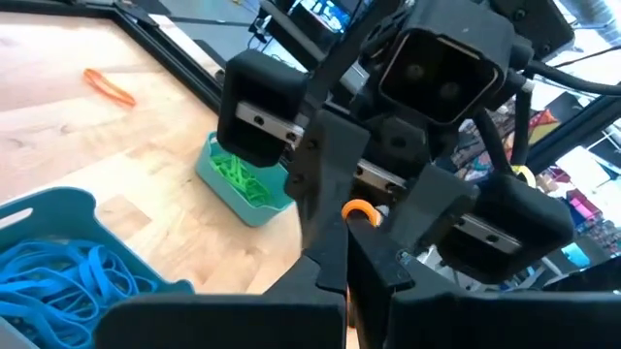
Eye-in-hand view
Question: Which one is farther, camera-wise: the surface at (485, 32) or the blue basket at (58, 267)?
Answer: blue basket at (58, 267)

Question: distance from camera to the surface at (265, 132) in inches? Just the number.
Answer: 7.1

Question: What's the camera's distance to the surface at (19, 255) in inches? Just the number.
Answer: 9.6

Question: If I'm looking through this camera, how far away is the surface at (236, 181) in inches? Just the number.
Answer: 18.3

Question: Is the distance from the camera to the surface at (287, 281) smaller than the distance from the camera to the surface at (277, 108)? (Y/N)
Answer: Y

Question: Measure how far the surface at (265, 132) and the blue basket at (58, 267) are from each other. Answer in inches. Just the number.
Answer: 8.7

